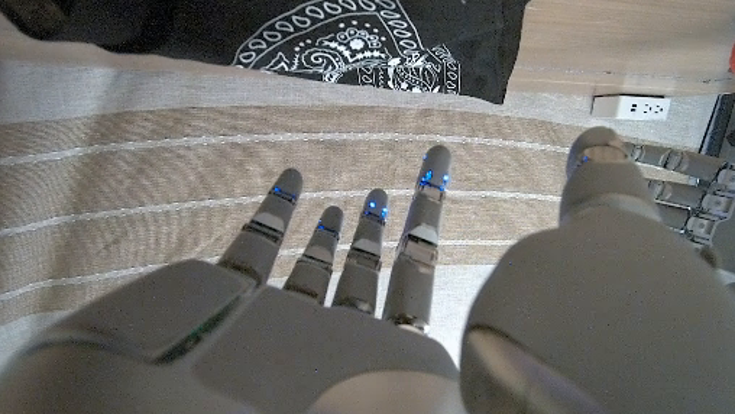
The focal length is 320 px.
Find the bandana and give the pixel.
(360, 19)
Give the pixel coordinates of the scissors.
Can't see any scissors.
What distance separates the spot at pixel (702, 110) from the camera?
74.3 cm.
